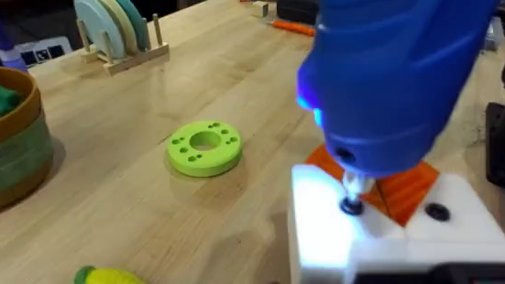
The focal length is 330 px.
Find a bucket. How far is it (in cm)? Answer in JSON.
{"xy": [9, 152], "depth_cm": 31.0}
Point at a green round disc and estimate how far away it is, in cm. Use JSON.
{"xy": [205, 148], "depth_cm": 42.1}
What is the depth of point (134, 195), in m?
0.36
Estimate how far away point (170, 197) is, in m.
0.36
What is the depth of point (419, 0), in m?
0.09
